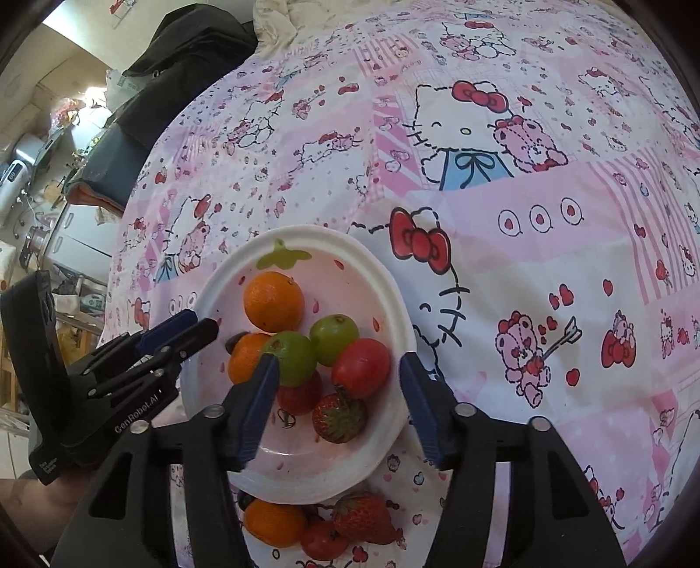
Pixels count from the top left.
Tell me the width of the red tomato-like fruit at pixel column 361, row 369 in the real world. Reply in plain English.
Width-wise, the red tomato-like fruit at pixel column 361, row 369 comes in at 2.8 centimetres.
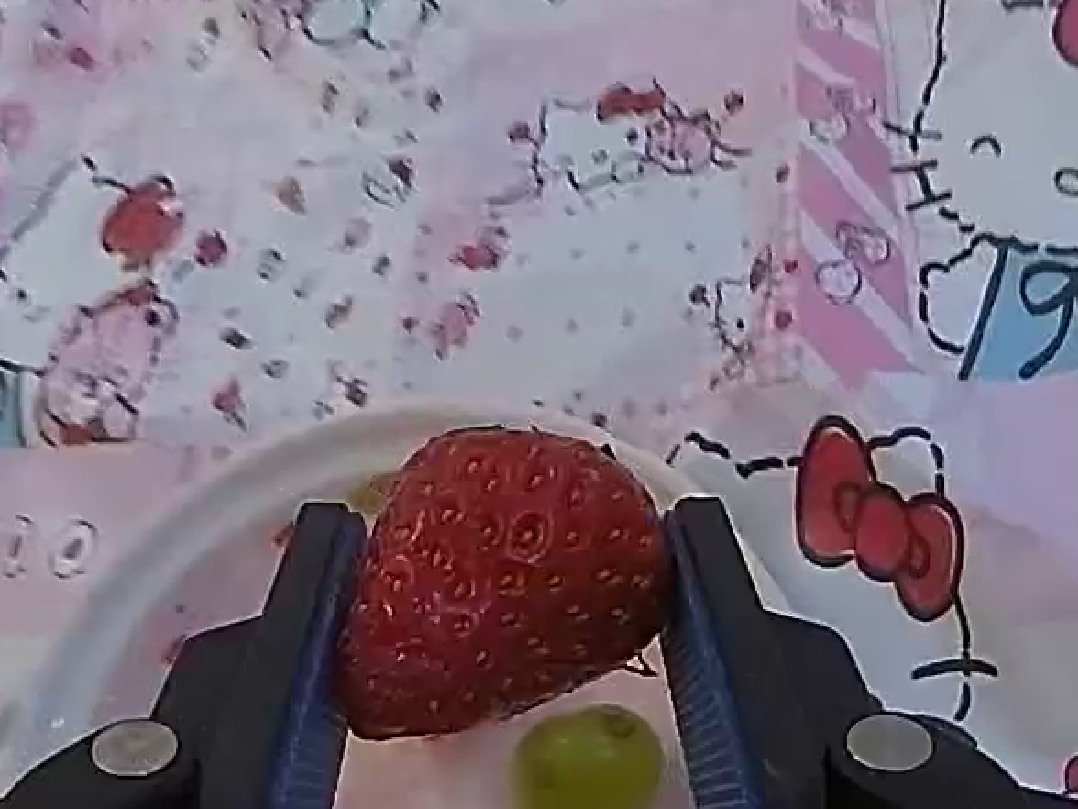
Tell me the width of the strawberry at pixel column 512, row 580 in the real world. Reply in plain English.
Width-wise, the strawberry at pixel column 512, row 580 comes in at 3.1 centimetres.
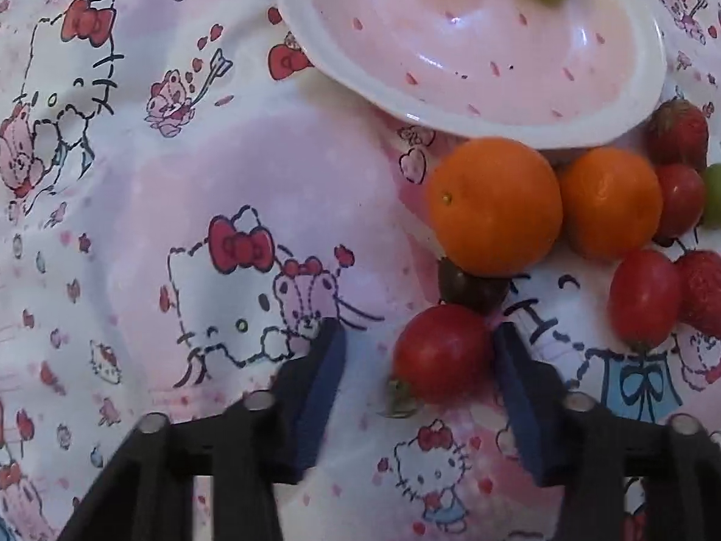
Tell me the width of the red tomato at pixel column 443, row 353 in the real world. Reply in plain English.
Width-wise, the red tomato at pixel column 443, row 353 comes in at 3.1 centimetres.
